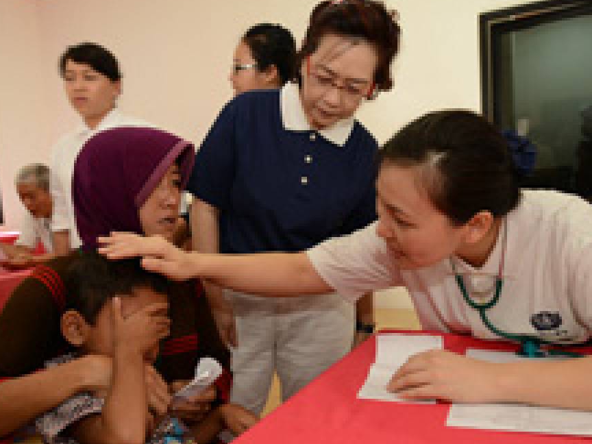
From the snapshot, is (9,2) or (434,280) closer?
(434,280)

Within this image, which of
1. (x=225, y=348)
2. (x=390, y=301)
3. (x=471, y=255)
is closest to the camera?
(x=471, y=255)

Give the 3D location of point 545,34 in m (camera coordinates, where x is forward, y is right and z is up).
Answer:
(3.52, 1.66, 1.24)

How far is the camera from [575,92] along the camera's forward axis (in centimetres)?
348

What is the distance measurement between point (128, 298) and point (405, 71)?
3.38 m

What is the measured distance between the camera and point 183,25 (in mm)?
4891

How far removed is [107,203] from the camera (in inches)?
41.4

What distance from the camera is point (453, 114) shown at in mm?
914

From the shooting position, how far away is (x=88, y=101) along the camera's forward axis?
2.24 metres

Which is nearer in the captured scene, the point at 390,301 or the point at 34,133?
the point at 390,301

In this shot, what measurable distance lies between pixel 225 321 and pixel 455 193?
0.74 m

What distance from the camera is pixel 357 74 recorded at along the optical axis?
1.28 metres

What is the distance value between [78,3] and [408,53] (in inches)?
146

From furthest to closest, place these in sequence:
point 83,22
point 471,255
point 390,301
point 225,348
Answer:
point 83,22 > point 390,301 > point 225,348 > point 471,255

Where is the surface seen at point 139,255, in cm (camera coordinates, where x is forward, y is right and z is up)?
(99, -30, -6)

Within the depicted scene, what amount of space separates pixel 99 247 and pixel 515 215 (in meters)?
0.79

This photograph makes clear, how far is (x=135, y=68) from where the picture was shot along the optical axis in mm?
5240

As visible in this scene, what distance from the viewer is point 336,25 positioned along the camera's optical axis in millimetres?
1281

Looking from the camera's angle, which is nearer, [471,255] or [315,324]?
[471,255]

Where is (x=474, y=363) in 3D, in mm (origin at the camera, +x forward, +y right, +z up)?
(766, 265, -210)

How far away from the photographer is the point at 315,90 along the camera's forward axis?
51.7 inches

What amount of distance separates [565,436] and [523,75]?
3482 millimetres

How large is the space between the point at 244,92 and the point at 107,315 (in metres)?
0.79
